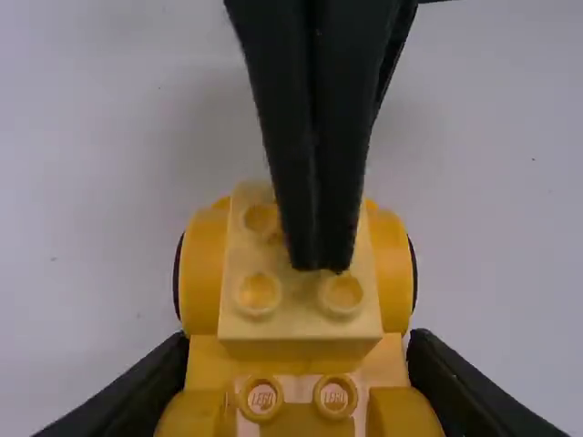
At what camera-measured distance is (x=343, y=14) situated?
0.049 meters

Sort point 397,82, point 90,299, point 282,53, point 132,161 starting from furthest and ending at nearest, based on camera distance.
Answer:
1. point 397,82
2. point 132,161
3. point 90,299
4. point 282,53

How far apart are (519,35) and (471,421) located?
20.4cm

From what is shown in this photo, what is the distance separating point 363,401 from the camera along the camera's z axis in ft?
0.256

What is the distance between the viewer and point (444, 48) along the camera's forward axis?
0.584ft

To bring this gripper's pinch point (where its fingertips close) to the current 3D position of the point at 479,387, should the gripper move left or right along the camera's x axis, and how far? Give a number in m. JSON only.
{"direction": "right", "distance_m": 0.032}

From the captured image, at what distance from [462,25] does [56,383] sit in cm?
23.4

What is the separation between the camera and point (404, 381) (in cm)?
8.1

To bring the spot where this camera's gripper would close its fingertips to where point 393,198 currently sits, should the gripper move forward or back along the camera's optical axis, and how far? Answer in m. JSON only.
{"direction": "forward", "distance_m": 0.035}

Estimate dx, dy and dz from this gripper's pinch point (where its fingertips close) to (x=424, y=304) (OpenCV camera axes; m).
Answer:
(0.039, -0.009, 0.015)

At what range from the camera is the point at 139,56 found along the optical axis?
0.537 feet

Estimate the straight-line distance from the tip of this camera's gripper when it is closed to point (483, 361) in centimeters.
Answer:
5.4

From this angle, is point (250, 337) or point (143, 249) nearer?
point (250, 337)

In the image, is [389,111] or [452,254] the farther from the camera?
[389,111]

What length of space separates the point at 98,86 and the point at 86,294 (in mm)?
95

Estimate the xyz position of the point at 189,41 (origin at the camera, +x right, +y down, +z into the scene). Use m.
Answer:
(-0.053, -0.088, 0.171)

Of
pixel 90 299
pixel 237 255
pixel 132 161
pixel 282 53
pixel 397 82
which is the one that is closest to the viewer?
pixel 282 53

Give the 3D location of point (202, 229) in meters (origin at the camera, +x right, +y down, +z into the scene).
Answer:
(-0.023, 0.002, 0.086)

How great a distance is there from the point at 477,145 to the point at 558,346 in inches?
3.14

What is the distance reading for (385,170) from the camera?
0.136m

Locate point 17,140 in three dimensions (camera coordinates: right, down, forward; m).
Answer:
(-0.108, -0.031, 0.136)

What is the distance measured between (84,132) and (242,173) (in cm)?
6.6

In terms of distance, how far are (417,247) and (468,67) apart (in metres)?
0.107

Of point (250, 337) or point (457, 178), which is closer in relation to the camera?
point (250, 337)

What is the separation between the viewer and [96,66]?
159mm

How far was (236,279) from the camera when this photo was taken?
7.3cm

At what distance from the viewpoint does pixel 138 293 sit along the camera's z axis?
0.354 ft
